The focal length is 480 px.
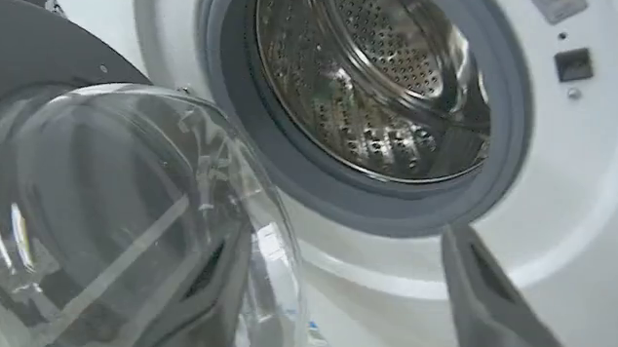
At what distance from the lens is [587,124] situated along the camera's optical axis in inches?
13.23

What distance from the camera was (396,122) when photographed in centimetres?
79.0

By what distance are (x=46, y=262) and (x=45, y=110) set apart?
0.339 ft

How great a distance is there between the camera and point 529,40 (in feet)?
1.069

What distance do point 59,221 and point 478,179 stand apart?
32.5cm

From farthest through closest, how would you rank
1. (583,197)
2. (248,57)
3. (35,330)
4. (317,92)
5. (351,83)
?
(351,83) → (317,92) → (248,57) → (583,197) → (35,330)

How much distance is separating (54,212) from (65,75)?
5.76 inches

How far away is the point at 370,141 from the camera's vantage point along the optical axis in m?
0.761

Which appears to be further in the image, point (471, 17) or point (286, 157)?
point (286, 157)

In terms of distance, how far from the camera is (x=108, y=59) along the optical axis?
44.7 cm

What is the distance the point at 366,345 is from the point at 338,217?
241mm

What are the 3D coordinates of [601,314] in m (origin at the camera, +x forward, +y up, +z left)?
(0.414, -0.128, -0.268)

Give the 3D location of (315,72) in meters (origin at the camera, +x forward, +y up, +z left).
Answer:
(0.665, 0.138, -0.009)

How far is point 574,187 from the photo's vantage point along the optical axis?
37.0 centimetres

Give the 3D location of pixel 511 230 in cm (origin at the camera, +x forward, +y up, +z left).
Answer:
(43.3, -5.2, -18.8)

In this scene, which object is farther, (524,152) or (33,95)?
(524,152)

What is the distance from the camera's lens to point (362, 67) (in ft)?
2.503

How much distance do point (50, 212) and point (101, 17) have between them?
1.080ft

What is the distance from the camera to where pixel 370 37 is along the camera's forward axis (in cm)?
77.0

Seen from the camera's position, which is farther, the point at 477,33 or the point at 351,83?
the point at 351,83

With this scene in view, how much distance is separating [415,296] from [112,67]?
0.400m

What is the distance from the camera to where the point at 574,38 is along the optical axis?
0.307 metres

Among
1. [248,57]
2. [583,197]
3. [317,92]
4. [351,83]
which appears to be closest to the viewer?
[583,197]
